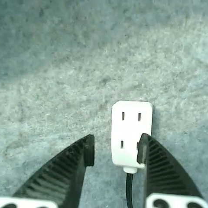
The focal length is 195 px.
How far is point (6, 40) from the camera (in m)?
0.168
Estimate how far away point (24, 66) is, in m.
0.169
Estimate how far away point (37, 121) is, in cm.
17.4
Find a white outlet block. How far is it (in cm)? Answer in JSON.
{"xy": [131, 125], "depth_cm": 14.5}
